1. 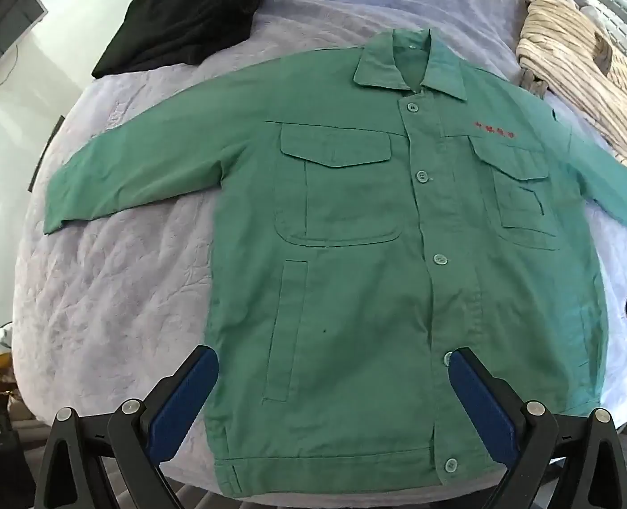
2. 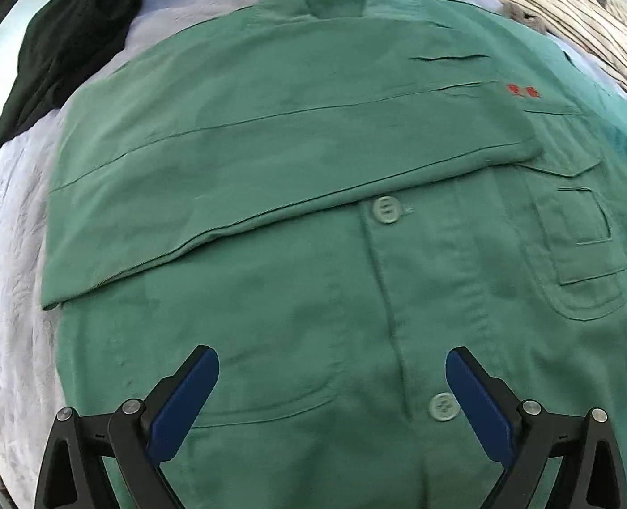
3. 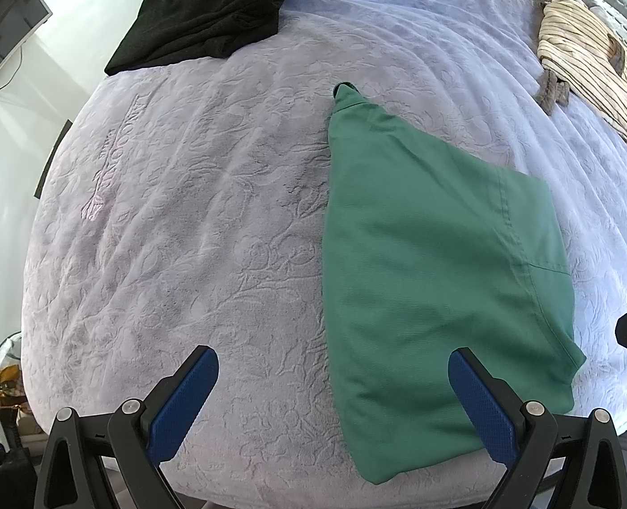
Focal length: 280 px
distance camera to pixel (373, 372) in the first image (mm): 209
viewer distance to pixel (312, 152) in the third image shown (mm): 314
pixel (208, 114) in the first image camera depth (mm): 318
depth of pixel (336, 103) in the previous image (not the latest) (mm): 231
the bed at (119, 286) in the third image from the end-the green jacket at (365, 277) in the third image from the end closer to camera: green jacket
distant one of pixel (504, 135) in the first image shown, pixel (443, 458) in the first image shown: pixel (504, 135) in the first image shown
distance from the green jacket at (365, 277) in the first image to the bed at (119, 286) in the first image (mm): 291
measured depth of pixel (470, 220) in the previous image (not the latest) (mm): 189
